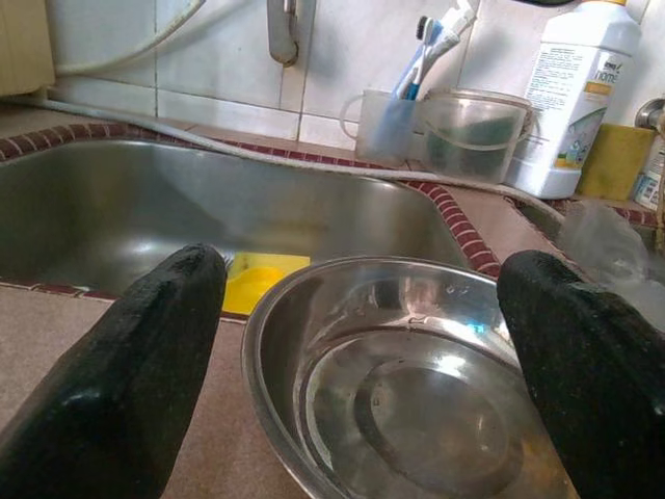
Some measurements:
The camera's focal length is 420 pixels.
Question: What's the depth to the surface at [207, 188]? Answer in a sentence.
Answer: Along the camera's viewing axis, the surface at [207, 188] is 50.1 cm out.

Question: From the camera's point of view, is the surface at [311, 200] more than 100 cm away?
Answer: no

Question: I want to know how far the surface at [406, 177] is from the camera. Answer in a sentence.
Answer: The estimated depth of the surface at [406, 177] from the camera is 47.5 cm.

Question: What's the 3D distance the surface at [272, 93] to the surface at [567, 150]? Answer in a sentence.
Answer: The segment joining the surface at [272, 93] and the surface at [567, 150] has a length of 36.2 cm.

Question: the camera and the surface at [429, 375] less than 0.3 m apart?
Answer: yes

